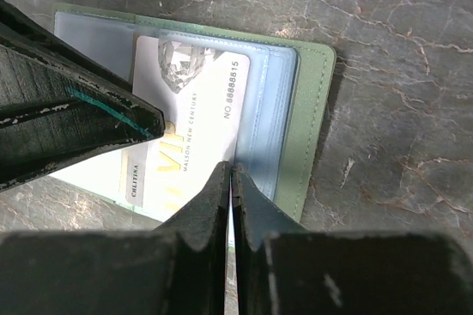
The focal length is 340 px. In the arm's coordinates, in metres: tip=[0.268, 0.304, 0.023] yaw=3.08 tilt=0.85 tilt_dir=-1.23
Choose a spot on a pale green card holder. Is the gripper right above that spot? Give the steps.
Pale green card holder: at (317, 57)
Going straight down, the gripper lands at: (239, 165)
Error right in the picture ≈ 0.035 m
Error up in the picture ≈ 0.048 m
Picture right, in the arm's axes = (cos(yaw), sin(yaw)) = (cos(3.08), sin(3.08)) = (-0.998, 0.062)
Picture up, in the arm's axes = (-sin(yaw), cos(yaw)) = (-0.062, -0.998)
Move = error right × picture right + error up × picture up = 0.035 × (-0.998, 0.062) + 0.048 × (-0.062, -0.998) = (-0.038, -0.046) m
New position = tip + move = (0.268, 0.304) + (-0.038, -0.046) = (0.230, 0.258) m
Length of the move = √((-0.038)² + (-0.046)²) = 0.060 m
Lined up (within 0.02 m)? 0.060 ≥ 0.02, so no
